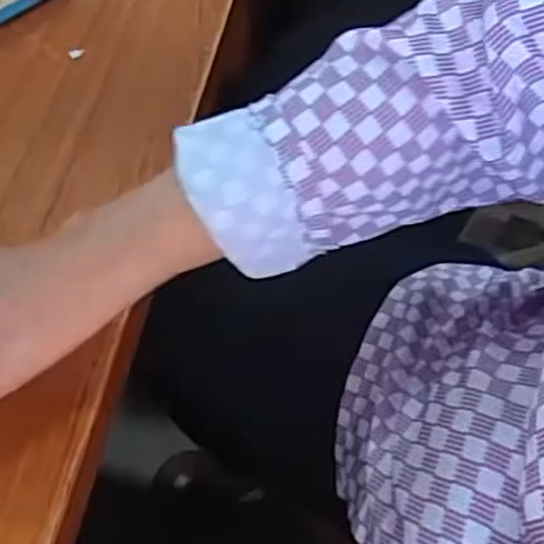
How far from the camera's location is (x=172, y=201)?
1.126ft

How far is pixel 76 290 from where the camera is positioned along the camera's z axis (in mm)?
328

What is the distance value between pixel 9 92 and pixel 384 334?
29.0 cm

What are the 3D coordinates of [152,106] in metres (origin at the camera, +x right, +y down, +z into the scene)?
(-0.077, -0.107, 0.479)

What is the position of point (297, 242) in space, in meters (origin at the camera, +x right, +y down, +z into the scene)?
(0.013, -0.016, 0.366)

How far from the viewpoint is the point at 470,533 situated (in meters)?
0.32

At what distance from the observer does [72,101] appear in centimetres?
48.6

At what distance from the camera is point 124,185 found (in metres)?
0.47

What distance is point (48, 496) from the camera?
366 mm

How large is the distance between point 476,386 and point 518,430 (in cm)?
2.9

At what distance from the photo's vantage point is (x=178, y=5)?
52.0 centimetres

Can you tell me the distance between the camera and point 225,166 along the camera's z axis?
33.3cm

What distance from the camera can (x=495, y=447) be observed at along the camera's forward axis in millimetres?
332

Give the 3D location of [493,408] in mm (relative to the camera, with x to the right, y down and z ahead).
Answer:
(99, 58, 344)
